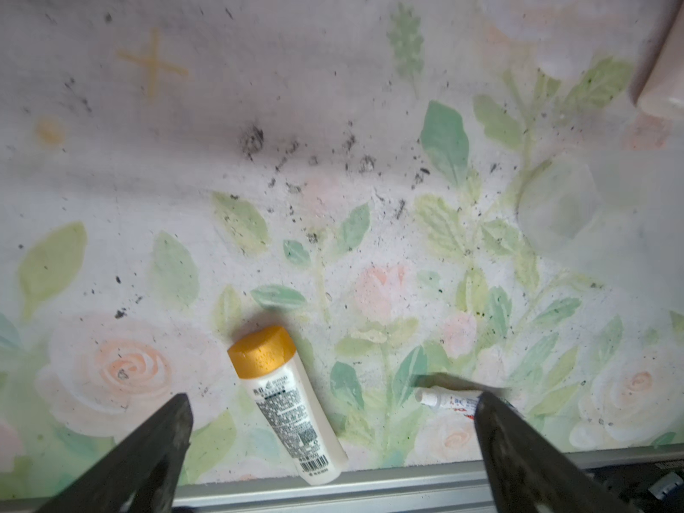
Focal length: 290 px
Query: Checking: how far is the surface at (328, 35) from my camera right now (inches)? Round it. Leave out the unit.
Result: 6
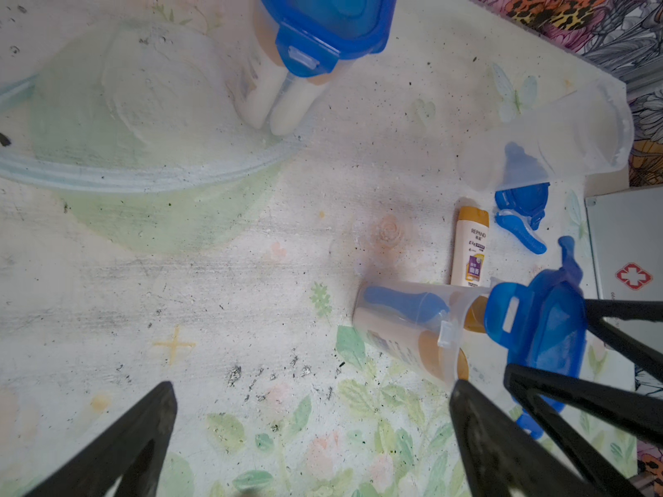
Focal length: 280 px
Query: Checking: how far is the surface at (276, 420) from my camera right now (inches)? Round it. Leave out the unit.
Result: 11
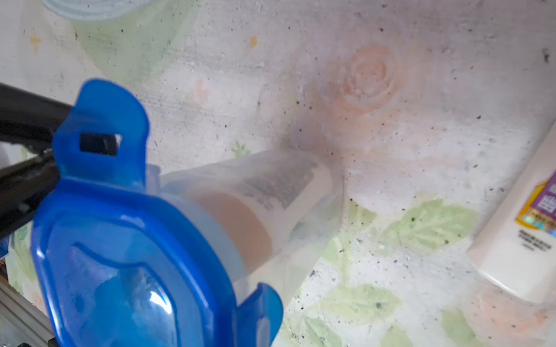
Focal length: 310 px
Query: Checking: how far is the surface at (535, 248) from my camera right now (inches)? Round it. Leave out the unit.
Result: 5
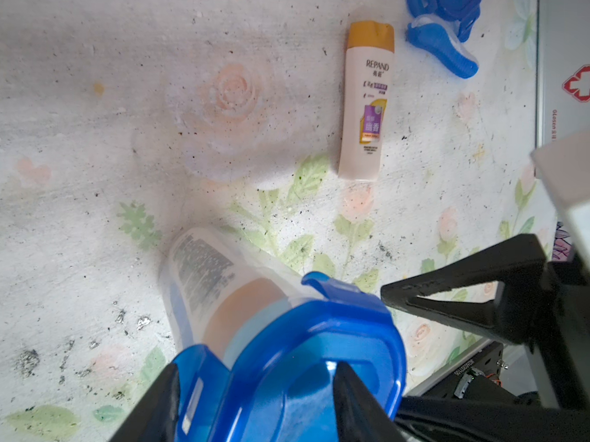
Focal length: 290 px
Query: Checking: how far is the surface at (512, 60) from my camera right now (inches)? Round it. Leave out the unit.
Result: 15
